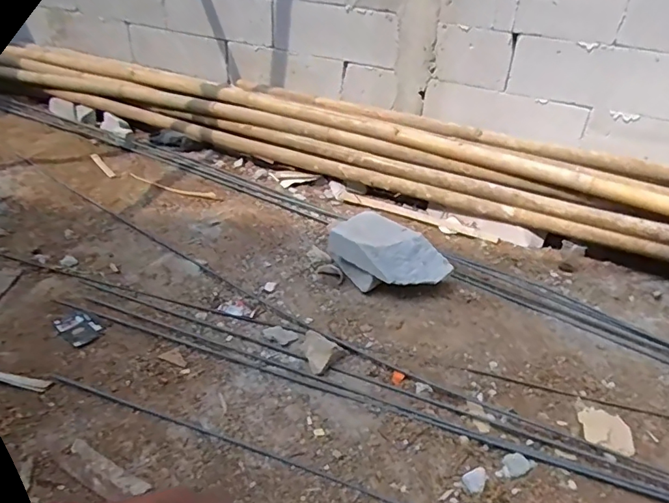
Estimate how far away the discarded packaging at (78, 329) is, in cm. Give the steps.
Edge pixels: (64, 316), (91, 343)
Physical size ≈ 9.5 cm
Size in the image = √((91 - 64)² + (343 - 316)²) = 38 px
Focal length ≈ 500 px
Depth = focal length × physical size / size in the image = 500 × 9.5 / 38 = 125.0 cm
